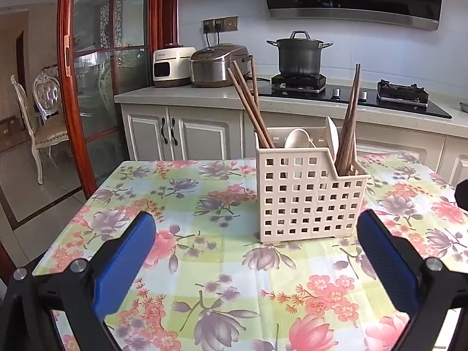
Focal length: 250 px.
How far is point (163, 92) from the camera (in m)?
1.140
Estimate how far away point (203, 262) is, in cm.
29.7
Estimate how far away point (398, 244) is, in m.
0.079
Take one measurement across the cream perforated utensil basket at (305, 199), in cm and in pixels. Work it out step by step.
Actual span ≈ 16.0 cm
Opposite edges: (311, 127), (314, 238)
Span in pixels = √((314 - 311)² + (238 - 127)²) = 111 px
